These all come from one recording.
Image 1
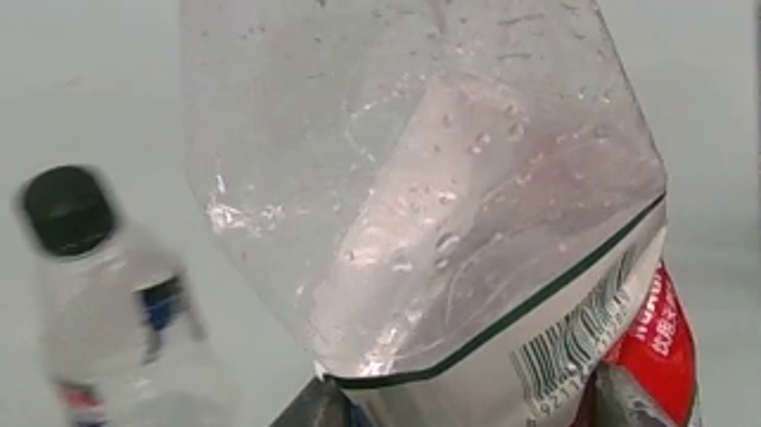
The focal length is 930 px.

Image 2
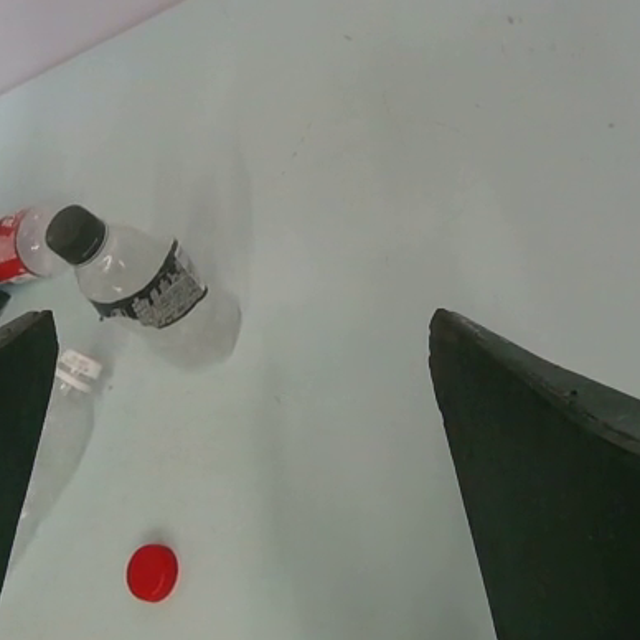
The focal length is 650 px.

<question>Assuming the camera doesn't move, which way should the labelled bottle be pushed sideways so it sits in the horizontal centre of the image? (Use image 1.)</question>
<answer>Right.</answer>
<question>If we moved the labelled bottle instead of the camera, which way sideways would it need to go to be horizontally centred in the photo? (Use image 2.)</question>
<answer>Right.</answer>
